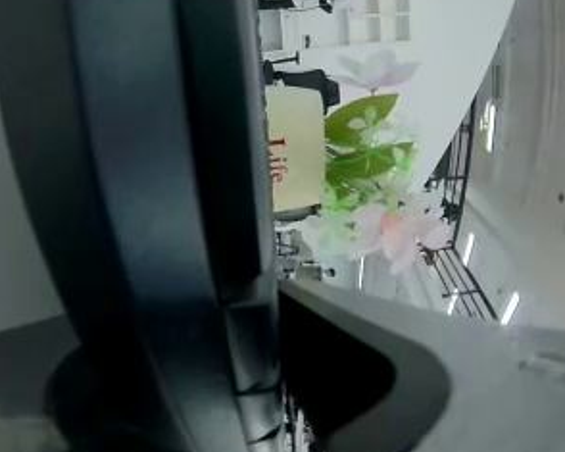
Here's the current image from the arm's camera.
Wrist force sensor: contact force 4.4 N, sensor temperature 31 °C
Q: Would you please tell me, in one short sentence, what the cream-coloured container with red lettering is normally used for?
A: It is normally used for holding flowers or plants.
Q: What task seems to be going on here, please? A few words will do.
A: Apparently handling a flower arrangement
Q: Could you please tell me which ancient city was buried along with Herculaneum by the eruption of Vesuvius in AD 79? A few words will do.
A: The Roman city of Pompeii
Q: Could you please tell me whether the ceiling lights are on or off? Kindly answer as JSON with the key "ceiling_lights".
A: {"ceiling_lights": "on"}
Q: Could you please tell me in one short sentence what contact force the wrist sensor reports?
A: The wrist sensor reports a contact force of 4.4 N.
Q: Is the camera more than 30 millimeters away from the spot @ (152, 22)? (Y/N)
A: Y
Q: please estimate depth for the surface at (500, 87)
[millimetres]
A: 5210
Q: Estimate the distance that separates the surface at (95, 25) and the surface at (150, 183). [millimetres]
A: 51
